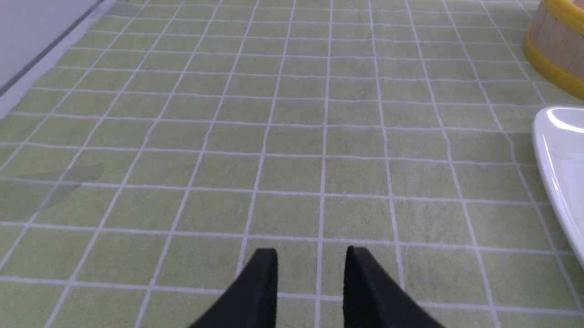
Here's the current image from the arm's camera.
**Question:** Where along the depth axis is the surface at 262,244, counting from the camera?
**Answer:** 27.6 cm.

**Question:** Quick sanity check: the surface at 258,291 more than 20 cm out from the camera?
**Answer:** No.

**Question:** Is the surface at 122,206 nearer to the camera than the surface at 53,120, or the other way round?
**Answer:** The surface at 122,206.

**Question:** I want to know how far the surface at 478,252 is from the camera.
**Answer:** 26.7 cm.

**Question:** Compared with the surface at 207,21, is the surface at 532,194 farther from the camera?
**Answer:** No.

**Question:** Next, the distance between the surface at 478,252 and the surface at 532,194.
**Answer:** 7.5 cm.

**Question:** Measure how far the surface at 262,244 and the surface at 122,206 are from each other.
**Answer:** 11.0 cm.

